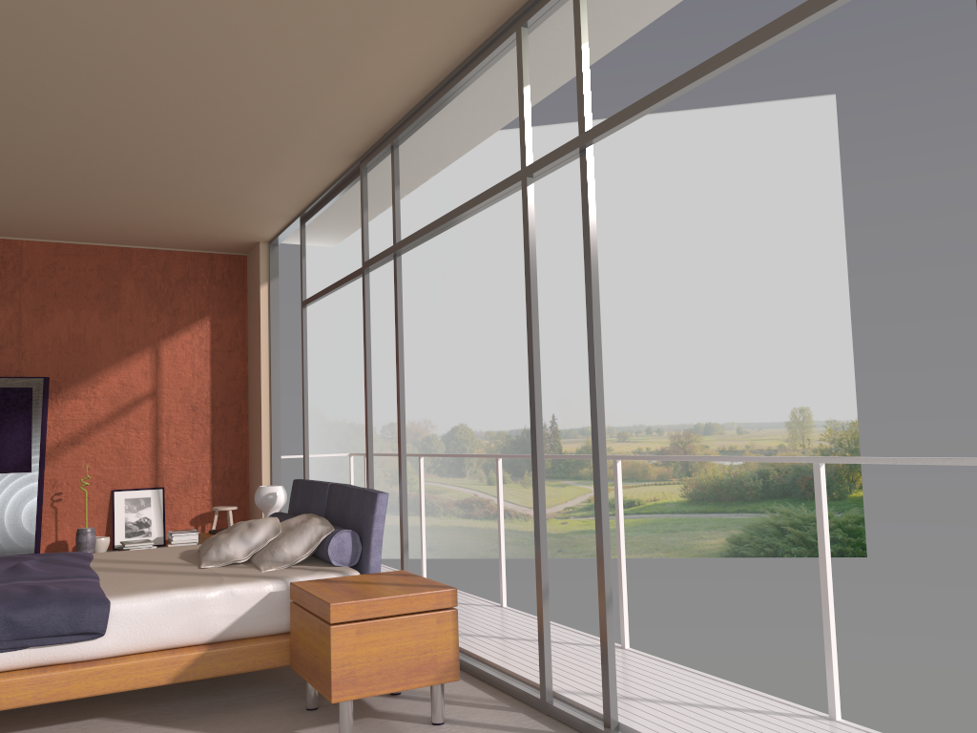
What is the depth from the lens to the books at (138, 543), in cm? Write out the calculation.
Edge pixels: (121, 544), (153, 542)
True span parallel to the image plane ~ 29.2 cm
Apparent span = sqrt((153 - 121)**2 + (544 - 542)**2) = 32 px
Focal length ~ 850 px
Distance = focal length * true span / apparent span = 850 * 29.2 / 32 = 775.6 cm
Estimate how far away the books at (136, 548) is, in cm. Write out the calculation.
Edge pixels: (120, 548), (157, 547)
True span parallel to the image plane ~ 33.2 cm
Apparent span = sqrt((157 - 120)**2 + (548 - 547)**2) = 37 px
Distance = focal length * true span / apparent span = 850 * 33.2 / 37 = 762.7 cm
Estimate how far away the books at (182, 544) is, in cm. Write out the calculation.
Edge pixels: (168, 545), (197, 543)
True span parallel to the image plane ~ 26.6 cm
Apparent span = sqrt((197 - 168)**2 + (545 - 543)**2) = 29 px
Distance = focal length * true span / apparent span = 850 * 26.6 / 29 = 779.7 cm
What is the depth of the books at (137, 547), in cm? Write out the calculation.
Edge pixels: (122, 548), (154, 547)
True span parallel to the image plane ~ 29.2 cm
Apparent span = sqrt((154 - 122)**2 + (548 - 547)**2) = 32 px
Distance = focal length * true span / apparent span = 850 * 29.2 / 32 = 775.6 cm
